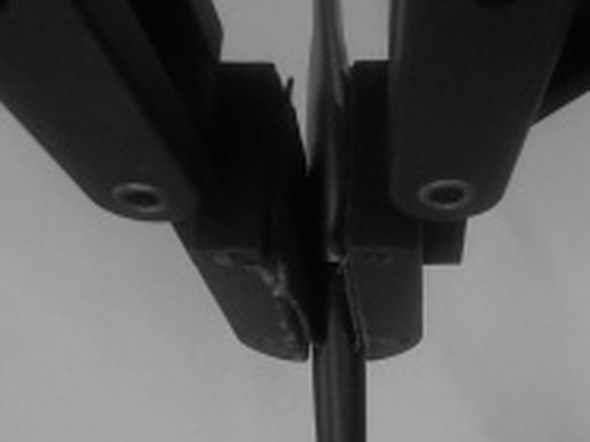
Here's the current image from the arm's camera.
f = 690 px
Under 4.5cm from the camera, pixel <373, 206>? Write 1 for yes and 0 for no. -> 0
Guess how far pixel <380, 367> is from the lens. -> 20.0cm
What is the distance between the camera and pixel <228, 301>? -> 9.1cm
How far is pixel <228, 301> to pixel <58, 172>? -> 12.2cm
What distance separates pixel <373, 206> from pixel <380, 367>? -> 12.9cm
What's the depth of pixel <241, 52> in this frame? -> 17.2cm
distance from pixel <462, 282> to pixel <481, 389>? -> 3.7cm
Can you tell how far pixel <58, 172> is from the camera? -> 19.7cm
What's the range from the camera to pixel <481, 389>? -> 19.4cm
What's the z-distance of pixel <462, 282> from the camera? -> 18.2cm
